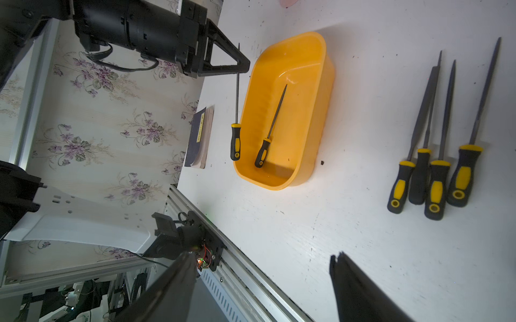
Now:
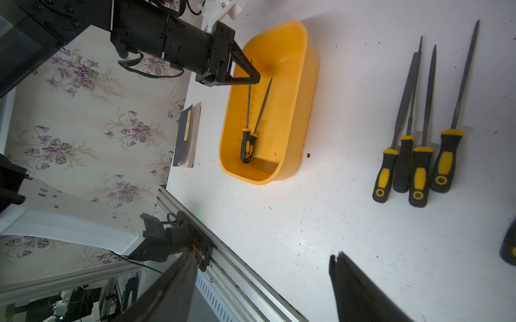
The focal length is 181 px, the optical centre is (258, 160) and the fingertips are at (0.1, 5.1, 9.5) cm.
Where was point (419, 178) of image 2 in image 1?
[435, 191]
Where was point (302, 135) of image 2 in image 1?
[316, 142]
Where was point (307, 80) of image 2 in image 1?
[323, 90]
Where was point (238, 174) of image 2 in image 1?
[251, 178]
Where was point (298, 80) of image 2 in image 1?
[315, 90]
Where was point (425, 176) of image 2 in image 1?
[441, 189]
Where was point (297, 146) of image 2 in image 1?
[312, 154]
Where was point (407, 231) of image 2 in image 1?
[422, 243]
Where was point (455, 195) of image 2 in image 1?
[473, 210]
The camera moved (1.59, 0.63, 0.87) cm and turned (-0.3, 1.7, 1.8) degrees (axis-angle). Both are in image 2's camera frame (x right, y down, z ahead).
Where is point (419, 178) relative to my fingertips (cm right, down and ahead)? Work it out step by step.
Same point in image 1: (435, 191)
Lens distortion: small
Without the rotation = (435, 191) rotated by (0.3, -1.7, -1.8) degrees = (425, 184)
Disparity in x = 425 - 419 = 6 px, too small to triangulate
Depth ≈ 19.3 cm
Right of the camera = (x - centre x) × depth / focal length = (419 - 258) × 19.3 / 181 = 17.2 cm
Down from the camera = (y - centre y) × depth / focal length = (178 - 160) × 19.3 / 181 = 1.9 cm
Offset = (right, down, depth) - fingertips = (17.2, 1.9, 19.3) - (0.1, 5.1, 9.5) = (17.1, -3.2, 9.8) cm
Would the fingertips close on that exact spot? no
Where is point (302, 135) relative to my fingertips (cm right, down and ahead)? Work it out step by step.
Same point in image 1: (316, 142)
Lens distortion: small
Without the rotation = (316, 142) rotated by (0.3, -1.7, -1.8) degrees = (310, 139)
Disparity in x = 310 - 302 = 8 px, too small to triangulate
Depth ≈ 29.1 cm
Right of the camera ≈ 7.1 cm
Down from the camera ≈ -3.7 cm
Offset = (right, down, depth) - fingertips = (7.1, -3.7, 29.1) - (0.1, 5.1, 9.5) = (7.0, -8.8, 19.6) cm
Would the fingertips close on that exact spot? no
